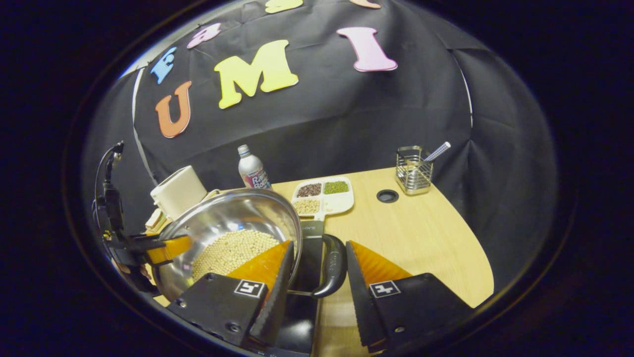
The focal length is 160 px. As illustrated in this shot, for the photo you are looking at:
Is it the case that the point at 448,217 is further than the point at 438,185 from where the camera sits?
No

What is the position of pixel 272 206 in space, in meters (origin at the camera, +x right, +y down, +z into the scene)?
(-0.071, 0.042, 0.235)

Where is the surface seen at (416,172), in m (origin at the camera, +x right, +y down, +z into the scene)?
(0.238, -0.026, 0.333)

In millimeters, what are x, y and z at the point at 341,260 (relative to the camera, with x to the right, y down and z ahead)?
(19, 73, 116)

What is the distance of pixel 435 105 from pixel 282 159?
682mm

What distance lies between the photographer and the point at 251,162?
0.364 m

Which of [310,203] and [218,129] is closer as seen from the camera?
[310,203]

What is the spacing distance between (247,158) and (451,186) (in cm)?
88.7

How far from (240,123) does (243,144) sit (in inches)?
4.00

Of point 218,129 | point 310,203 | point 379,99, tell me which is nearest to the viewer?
point 310,203

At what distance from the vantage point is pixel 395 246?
236 mm

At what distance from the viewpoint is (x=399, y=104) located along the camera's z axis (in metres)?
0.464

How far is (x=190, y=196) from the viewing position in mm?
480

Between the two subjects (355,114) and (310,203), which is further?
(355,114)

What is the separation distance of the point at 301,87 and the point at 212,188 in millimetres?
706

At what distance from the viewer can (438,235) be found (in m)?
0.220

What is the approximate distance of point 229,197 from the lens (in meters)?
0.265

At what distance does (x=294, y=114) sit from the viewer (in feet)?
1.768

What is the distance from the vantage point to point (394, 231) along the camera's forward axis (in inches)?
10.52

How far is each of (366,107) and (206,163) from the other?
0.769 metres

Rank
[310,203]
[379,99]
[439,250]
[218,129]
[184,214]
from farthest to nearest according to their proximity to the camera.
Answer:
[218,129] → [379,99] → [310,203] → [184,214] → [439,250]

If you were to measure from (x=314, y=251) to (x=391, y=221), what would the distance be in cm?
17.3

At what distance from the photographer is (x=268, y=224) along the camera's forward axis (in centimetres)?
24.6
